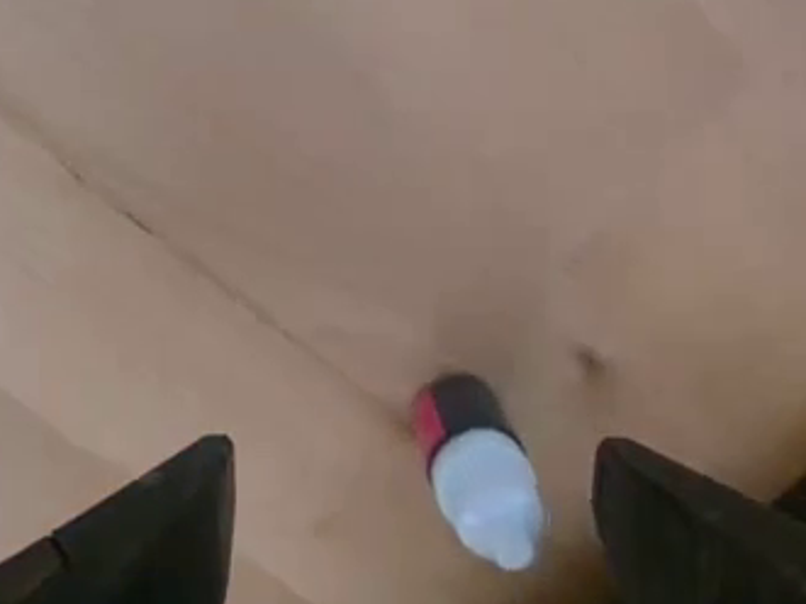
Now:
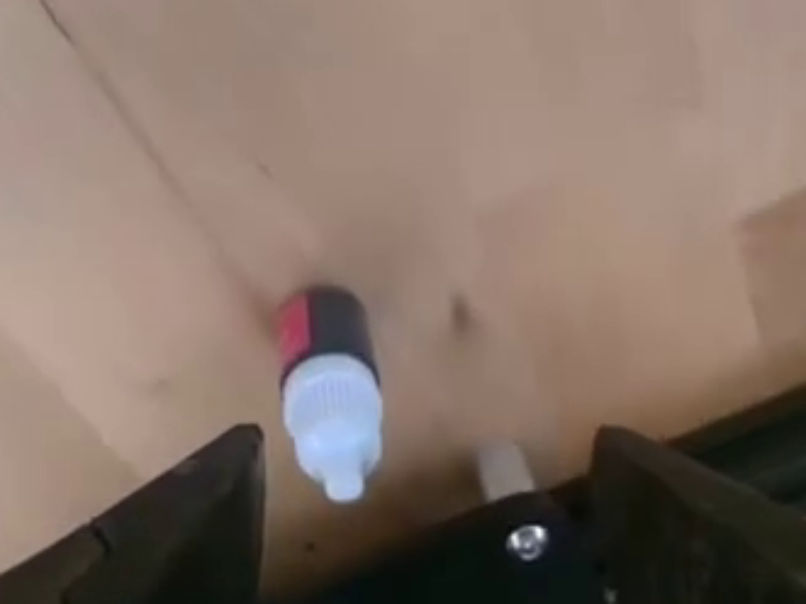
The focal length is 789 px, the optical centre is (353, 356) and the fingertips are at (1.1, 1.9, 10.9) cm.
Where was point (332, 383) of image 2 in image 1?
[472, 457]
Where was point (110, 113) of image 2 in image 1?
[207, 286]
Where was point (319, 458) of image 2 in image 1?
[479, 532]
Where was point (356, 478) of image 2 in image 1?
[525, 545]
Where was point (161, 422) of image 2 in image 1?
[340, 562]
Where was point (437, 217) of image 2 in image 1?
[527, 277]
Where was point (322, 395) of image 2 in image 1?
[466, 471]
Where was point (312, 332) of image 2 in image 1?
[443, 420]
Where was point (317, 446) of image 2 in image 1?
[475, 521]
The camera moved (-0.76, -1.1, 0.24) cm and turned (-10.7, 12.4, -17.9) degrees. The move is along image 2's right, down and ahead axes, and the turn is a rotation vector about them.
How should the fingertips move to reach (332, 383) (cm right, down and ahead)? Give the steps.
In image 1: (472, 457)
Lens distortion: small
Corrected for the turn = (472, 457) rotated by (10.7, -12.4, 17.9) degrees = (289, 315)
Shift in y = 315 - 383 = -68 px
Pixels from centre = 315 - 356 = -41 px
Depth = (focal length * move down - pixels from centre * move ahead) / shift = (789 * (-1.1) - (-41) * 0.24) / (-68) = (-867.9 - (-9.84)) / (-68) = -858.06 / (-68) = 12.6 cm
Right of the camera = (x - centre x) * depth / focal length = (332 - 353) * 12.6 / 789 = -0.3 cm
Down from the camera = (y - centre y) * depth / focal length = (383 - 356) * 12.6 / 789 = 0.4 cm
Offset = (right, down, depth) - fingertips = (-0.3, 0.4, 12.6) - (1.1, 1.9, 10.9) = (-1.4, -1.5, 1.7) cm
Is that point where the fingertips would close? no
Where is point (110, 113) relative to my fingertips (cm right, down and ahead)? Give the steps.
In image 1: (207, 286)
Lens distortion: small
Corrected for the turn = (207, 286) rotated by (10.7, -12.4, 17.9) degrees = (69, 50)
Shift in y = 50 - 113 = -63 px
Pixels from centre = 50 - 356 = -306 px
Depth = (focal length * move down - pixels from centre * move ahead) / shift = (789 * (-1.1) - (-306) * 0.24) / (-63) = (-867.9 - (-73.44)) / (-63) = -794.46 / (-63) = 12.6 cm
Right of the camera = (x - centre x) * depth / focal length = (110 - 353) * 12.6 / 789 = -3.9 cm
Down from the camera = (y - centre y) * depth / focal length = (113 - 356) * 12.6 / 789 = -3.9 cm
Offset = (right, down, depth) - fingertips = (-3.9, -3.9, 12.6) - (1.1, 1.9, 10.9) = (-5.0, -5.8, 1.7) cm
Is that point where the fingertips would close? no
